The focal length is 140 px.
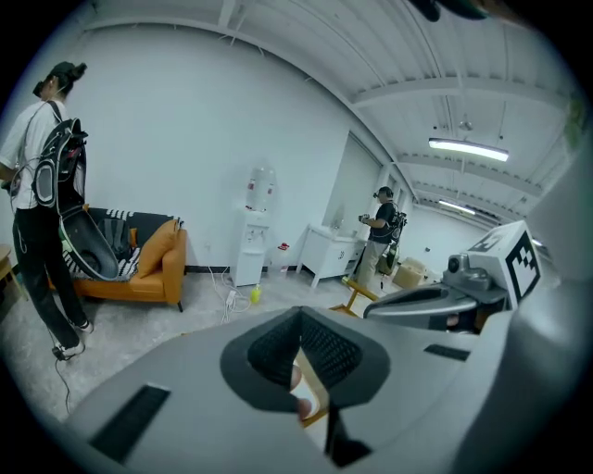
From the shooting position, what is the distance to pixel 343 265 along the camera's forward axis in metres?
2.115

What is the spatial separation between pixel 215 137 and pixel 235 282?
1526mm

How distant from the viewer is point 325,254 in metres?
1.794

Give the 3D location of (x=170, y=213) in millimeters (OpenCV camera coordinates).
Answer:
(-1246, -244, 1089)

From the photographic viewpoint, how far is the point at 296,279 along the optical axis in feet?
6.573

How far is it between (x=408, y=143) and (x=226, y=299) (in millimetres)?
3905

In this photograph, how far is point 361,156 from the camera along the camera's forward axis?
230.5cm

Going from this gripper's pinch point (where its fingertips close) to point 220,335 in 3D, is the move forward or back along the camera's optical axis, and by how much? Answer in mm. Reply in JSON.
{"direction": "back", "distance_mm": 49}

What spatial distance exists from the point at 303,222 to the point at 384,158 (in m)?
2.488

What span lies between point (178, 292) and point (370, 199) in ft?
11.687

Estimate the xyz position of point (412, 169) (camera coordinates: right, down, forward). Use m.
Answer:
(3.064, -1.800, 2.823)

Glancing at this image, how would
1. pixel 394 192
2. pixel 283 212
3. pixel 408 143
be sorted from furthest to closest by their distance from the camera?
pixel 394 192 → pixel 408 143 → pixel 283 212

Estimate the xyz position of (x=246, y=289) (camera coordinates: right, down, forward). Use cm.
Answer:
(-55.9, 58.3, 147.8)

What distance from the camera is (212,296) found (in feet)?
3.906

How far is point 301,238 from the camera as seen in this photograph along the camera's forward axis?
2.065 meters

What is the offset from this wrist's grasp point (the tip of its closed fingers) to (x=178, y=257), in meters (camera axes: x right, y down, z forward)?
(-0.838, 0.087, 0.696)

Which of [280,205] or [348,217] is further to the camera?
[348,217]

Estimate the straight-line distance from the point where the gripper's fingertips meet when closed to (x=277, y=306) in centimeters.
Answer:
143.9

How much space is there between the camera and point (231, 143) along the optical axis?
1.168m

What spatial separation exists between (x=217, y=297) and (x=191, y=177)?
1.204m

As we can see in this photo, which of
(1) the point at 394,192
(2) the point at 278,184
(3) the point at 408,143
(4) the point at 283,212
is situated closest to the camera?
(2) the point at 278,184

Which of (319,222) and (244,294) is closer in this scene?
(244,294)

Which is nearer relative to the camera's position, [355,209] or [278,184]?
[278,184]

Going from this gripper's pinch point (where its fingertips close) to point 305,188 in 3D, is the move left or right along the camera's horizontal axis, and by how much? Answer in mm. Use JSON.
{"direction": "right", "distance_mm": 112}

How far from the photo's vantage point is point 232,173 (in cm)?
129.0

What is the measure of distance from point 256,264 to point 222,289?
453 millimetres

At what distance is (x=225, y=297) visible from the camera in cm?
124.8
